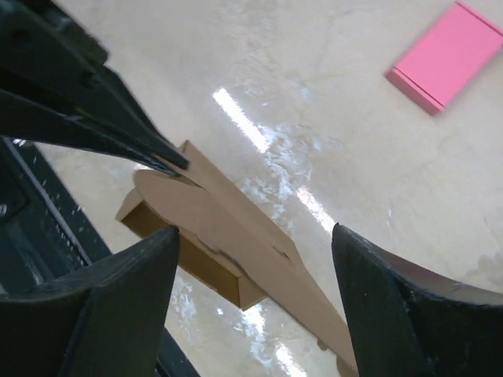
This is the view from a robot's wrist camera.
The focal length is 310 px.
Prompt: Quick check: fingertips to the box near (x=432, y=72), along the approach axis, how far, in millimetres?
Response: About 282 millimetres

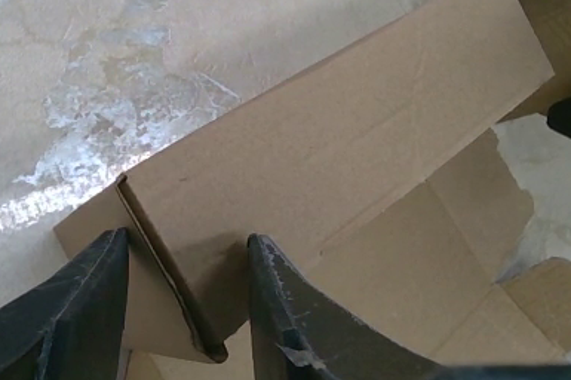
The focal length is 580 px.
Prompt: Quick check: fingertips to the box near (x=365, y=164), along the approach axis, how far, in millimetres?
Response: About 29 millimetres

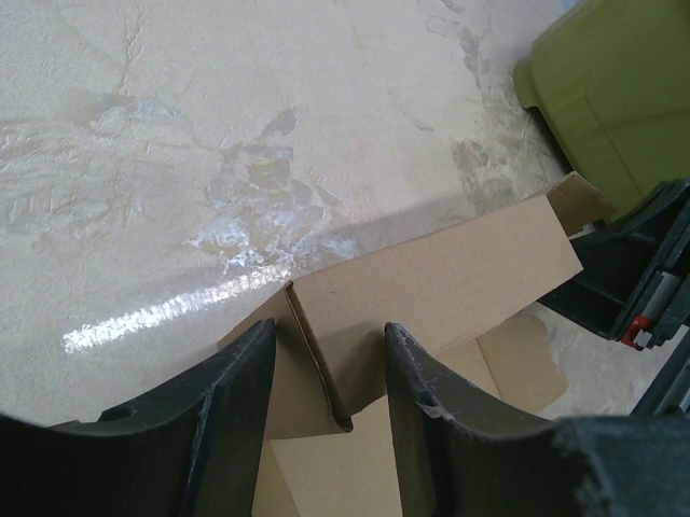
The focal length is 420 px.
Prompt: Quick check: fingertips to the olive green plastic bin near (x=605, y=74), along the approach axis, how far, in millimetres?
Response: About 292 millimetres

